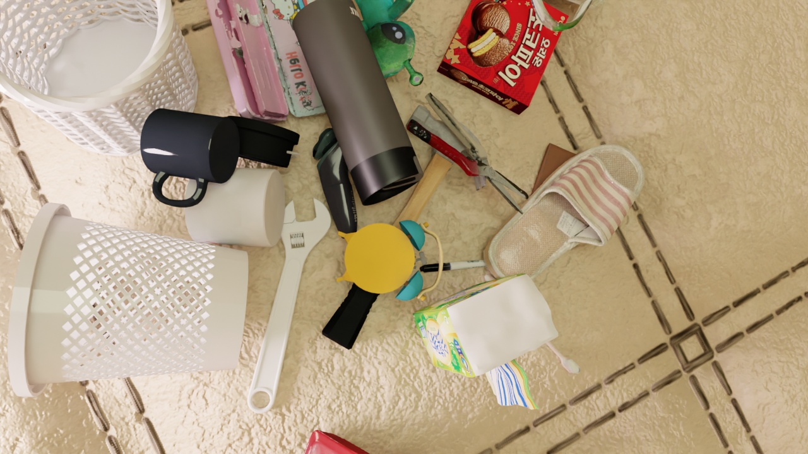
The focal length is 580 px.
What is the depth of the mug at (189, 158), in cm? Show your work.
Edges: (140, 148), (239, 148)
Physical size ≈ 10.7 cm
Size in the image = 239 − 140 = 99 px
Depth = focal length × physical size / size in the image = 580 × 10.7 / 99 = 62.7 cm
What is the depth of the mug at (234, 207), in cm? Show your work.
Edges: (183, 210), (284, 210)
Physical size ≈ 12.1 cm
Size in the image = 284 − 183 = 101 px
Depth = focal length × physical size / size in the image = 580 × 12.1 / 101 = 69.5 cm
